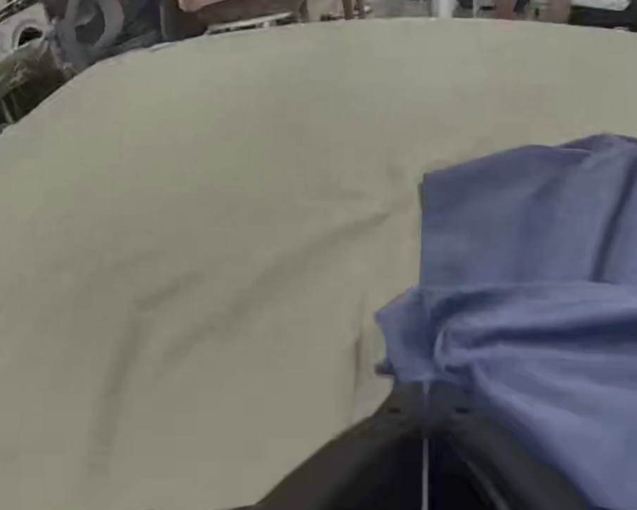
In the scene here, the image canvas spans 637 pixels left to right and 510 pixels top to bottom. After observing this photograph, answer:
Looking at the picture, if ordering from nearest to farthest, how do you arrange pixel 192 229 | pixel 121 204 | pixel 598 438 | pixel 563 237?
pixel 598 438 → pixel 563 237 → pixel 192 229 → pixel 121 204

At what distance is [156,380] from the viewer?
0.208 m

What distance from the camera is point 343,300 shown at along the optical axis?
0.226m

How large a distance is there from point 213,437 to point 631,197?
1.007 ft

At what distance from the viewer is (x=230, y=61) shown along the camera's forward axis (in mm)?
649

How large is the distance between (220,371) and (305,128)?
270 millimetres

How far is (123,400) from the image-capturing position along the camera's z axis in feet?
0.663

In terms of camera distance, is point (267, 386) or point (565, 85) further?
point (565, 85)

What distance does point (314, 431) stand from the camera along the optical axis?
6.83 inches

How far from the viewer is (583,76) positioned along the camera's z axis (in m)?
0.427

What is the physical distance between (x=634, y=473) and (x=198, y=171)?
38.5cm

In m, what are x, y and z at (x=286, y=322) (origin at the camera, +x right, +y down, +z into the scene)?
(-0.018, 0.037, 0.223)

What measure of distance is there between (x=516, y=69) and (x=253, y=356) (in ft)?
1.645

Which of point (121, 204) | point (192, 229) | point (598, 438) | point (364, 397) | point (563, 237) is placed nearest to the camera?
point (598, 438)

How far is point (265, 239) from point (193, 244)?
5.6cm

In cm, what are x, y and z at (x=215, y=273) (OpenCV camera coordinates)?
(-6.8, 1.3, 26.1)

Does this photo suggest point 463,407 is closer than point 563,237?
Yes

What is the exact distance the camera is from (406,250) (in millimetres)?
246

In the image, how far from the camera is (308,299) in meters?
0.231

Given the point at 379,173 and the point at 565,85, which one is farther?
the point at 565,85

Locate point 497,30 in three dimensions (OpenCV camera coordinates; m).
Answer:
(0.325, -0.433, 0.629)

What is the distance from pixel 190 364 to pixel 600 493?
20.4cm

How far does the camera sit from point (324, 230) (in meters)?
0.273
